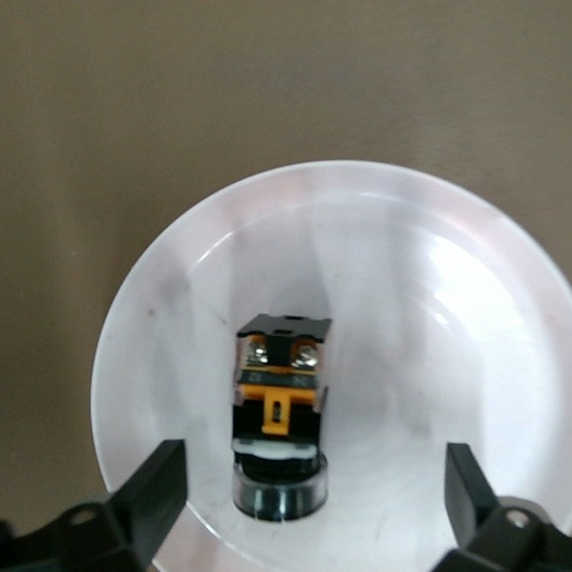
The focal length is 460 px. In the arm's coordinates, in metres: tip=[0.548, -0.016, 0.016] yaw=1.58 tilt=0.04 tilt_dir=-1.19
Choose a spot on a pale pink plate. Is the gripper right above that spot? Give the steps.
Pale pink plate: at (468, 298)
Going straight down, the gripper lands at: (320, 455)
Gap right in the image ≈ 0.055 m
Gap up in the image ≈ 0.052 m
Image right, in the arm's axes = (cos(yaw), sin(yaw)) = (cos(1.58), sin(1.58)) = (-0.009, 1.000)
Image up, in the arm's axes = (-sin(yaw), cos(yaw)) = (-1.000, -0.009)
Move = gap right * image right + gap up * image up = 0.055 * (-0.009, 1.000) + 0.052 * (-1.000, -0.009) = (-0.052, 0.055) m
Target = tip + move = (0.548, -0.016) + (-0.052, 0.055) = (0.496, 0.039) m
Length of the move = sqrt((-0.052)^2 + 0.055^2) = 0.076 m
Lined up (within 0.02 m)? 0.076 >= 0.02, so no
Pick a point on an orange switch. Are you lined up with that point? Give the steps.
Orange switch: at (280, 399)
Going straight down, the gripper lands at: (320, 455)
Gap right in the image ≈ -0.012 m
Gap up in the image ≈ 0.025 m
Image right, in the arm's axes = (cos(yaw), sin(yaw)) = (cos(1.58), sin(1.58)) = (-0.009, 1.000)
Image up, in the arm's axes = (-sin(yaw), cos(yaw)) = (-1.000, -0.009)
Move = gap right * image right + gap up * image up = -0.012 * (-0.009, 1.000) + 0.025 * (-1.000, -0.009) = (-0.025, -0.012) m
Target = tip + move = (0.548, -0.016) + (-0.025, -0.012) = (0.523, -0.028) m
Length of the move = sqrt((-0.025)^2 + (-0.012)^2) = 0.028 m
Lined up (within 0.02 m)? 0.028 >= 0.02, so no
